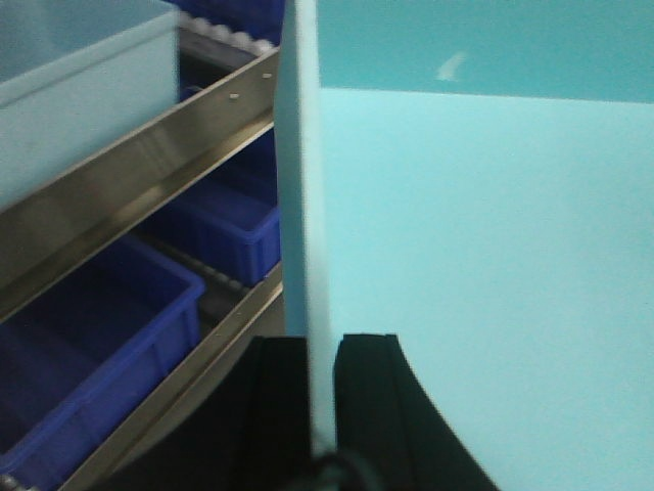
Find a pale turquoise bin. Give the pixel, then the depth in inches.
(470, 265), 8 in

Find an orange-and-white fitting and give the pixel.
I don't see the orange-and-white fitting anywhere in the frame.

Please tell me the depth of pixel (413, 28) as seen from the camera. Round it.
Roughly 9 in.

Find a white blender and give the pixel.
I can't spot any white blender.

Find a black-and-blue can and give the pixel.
I don't see the black-and-blue can anywhere in the frame.

